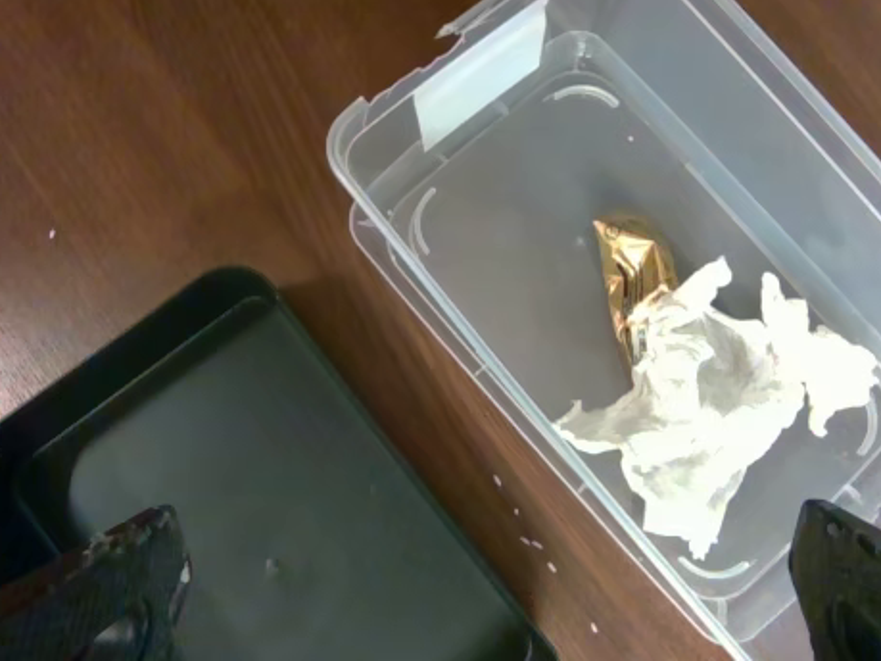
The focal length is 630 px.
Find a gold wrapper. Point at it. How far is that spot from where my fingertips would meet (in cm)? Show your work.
Where the fingertips would meet: at (489, 538), depth ≈ 9.5 cm
Gold wrapper: at (636, 258), depth ≈ 33.3 cm
Ahead = object depth − fingertip depth = 33.3 − 9.5 = 23.8 cm
Right of the fingertips ≈ 7.6 cm
Down from the fingertips ≈ -6.5 cm
Straight-line distance = √(ahead² + right² + down²) = √(23.8² + 7.6² + (-6.5)²) = 25.8 cm
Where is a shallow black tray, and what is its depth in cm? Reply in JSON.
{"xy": [206, 419], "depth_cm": 33.6}
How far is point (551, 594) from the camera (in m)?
0.339
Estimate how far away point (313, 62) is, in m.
0.369
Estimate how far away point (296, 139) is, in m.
0.362
